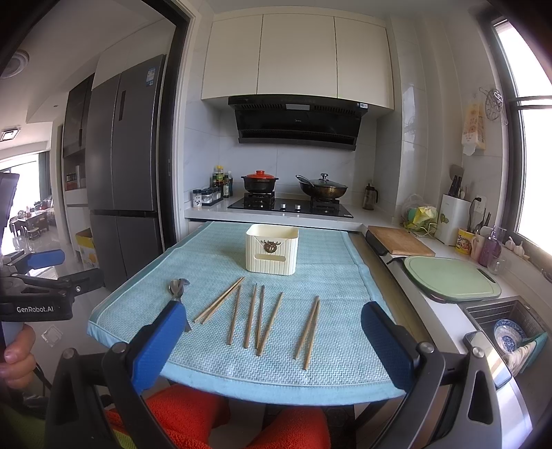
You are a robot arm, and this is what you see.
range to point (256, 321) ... 0.460 m
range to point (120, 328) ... 0.367 m
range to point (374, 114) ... 1.236 m
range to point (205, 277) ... 0.631 m
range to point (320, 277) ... 0.661 m
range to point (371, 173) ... 1.511 m
